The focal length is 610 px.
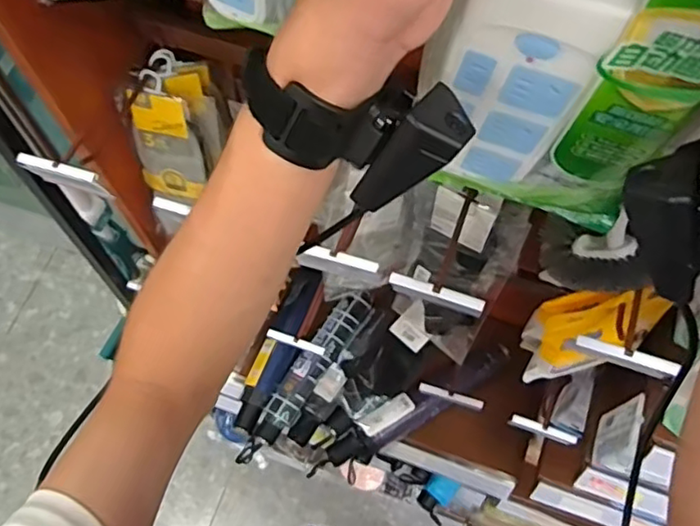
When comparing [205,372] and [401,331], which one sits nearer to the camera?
[205,372]

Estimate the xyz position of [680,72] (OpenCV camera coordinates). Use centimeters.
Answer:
(14.1, -8.0, 27.1)

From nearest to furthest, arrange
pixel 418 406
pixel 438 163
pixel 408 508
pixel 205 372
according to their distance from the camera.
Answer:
pixel 438 163
pixel 205 372
pixel 418 406
pixel 408 508

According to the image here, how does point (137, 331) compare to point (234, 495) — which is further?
point (234, 495)

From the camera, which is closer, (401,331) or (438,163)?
(438,163)

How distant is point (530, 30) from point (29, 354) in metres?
1.820

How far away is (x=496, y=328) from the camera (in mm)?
1046

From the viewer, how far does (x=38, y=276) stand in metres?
1.837

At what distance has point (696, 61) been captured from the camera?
10.38 inches

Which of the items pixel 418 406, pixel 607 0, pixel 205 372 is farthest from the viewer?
pixel 418 406

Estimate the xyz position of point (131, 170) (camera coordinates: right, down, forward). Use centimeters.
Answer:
(-26.4, -11.1, 74.5)

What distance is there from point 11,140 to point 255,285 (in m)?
0.362

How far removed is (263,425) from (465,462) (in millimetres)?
352

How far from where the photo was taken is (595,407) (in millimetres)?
787

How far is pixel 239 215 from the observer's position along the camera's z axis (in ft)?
1.039

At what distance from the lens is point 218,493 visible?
62.20 inches

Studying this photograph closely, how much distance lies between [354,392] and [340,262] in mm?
546

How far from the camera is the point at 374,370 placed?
3.464 feet

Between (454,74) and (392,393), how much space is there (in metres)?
0.788

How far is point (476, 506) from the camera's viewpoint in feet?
4.386

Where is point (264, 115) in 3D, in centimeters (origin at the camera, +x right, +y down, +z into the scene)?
(-3.9, -6.6, 28.3)

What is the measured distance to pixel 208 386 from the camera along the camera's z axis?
0.400 metres

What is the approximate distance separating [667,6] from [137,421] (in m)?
0.336
